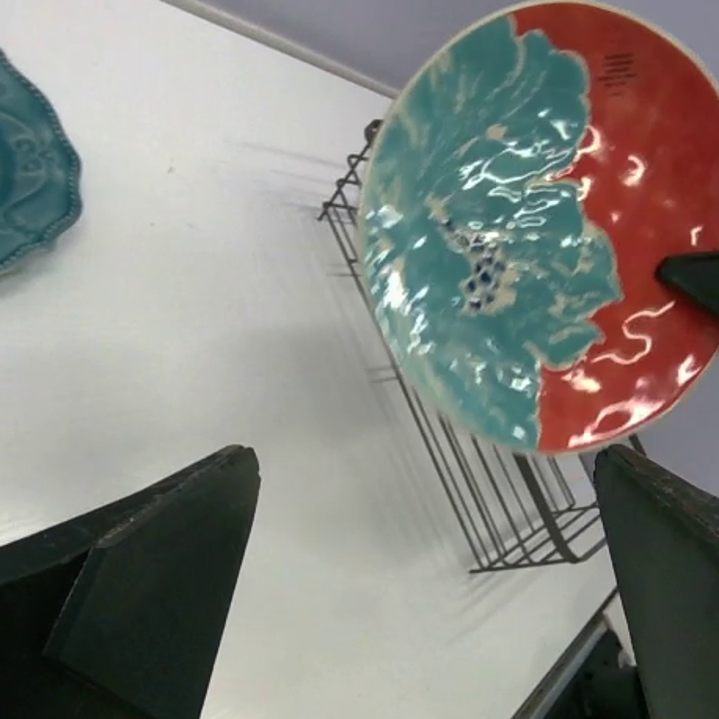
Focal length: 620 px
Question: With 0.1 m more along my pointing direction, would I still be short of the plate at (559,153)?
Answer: Yep.

